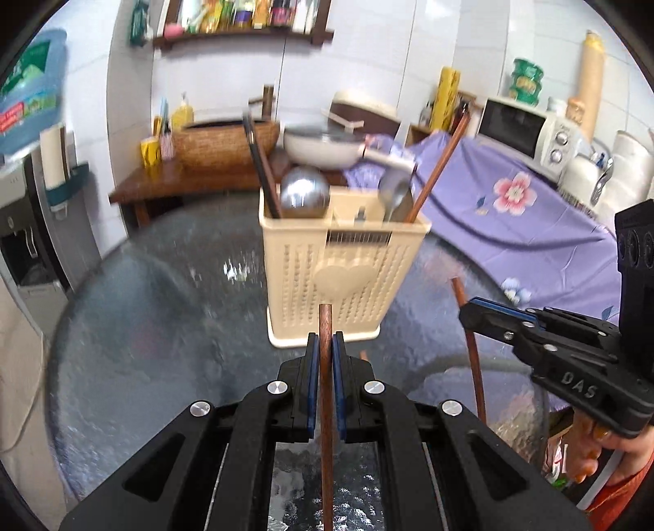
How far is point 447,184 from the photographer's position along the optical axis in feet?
2.568

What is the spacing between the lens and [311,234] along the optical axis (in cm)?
18.2

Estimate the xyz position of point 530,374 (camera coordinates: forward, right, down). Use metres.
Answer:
(0.266, 0.312, 0.153)

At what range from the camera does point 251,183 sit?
688 millimetres

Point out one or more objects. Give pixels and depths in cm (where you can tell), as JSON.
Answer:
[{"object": "water dispenser", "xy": [24, 204]}, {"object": "steel ladle", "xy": [304, 196], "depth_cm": 22.2}, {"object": "white pan", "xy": [327, 147], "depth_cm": 69.3}, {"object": "cream perforated utensil holder", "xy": [341, 269], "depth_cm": 21.0}, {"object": "purple flowered cloth", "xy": [510, 204], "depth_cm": 62.8}, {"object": "glass table", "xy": [163, 310]}]

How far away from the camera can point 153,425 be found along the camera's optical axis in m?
0.169

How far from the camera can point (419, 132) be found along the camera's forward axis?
1.085 m

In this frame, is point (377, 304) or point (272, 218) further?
point (377, 304)

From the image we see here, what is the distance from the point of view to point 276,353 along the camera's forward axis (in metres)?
0.265

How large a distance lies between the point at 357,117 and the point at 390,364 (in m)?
0.903

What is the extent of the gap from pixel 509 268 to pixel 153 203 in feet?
3.748

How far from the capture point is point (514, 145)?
664 mm

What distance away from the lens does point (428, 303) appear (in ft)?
1.187

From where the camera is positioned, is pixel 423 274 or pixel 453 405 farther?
pixel 423 274

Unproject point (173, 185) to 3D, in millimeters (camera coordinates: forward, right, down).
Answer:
(615, -458, -266)

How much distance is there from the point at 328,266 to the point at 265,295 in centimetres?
15.5

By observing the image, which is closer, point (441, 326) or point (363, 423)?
point (363, 423)

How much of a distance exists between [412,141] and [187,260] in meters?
1.251
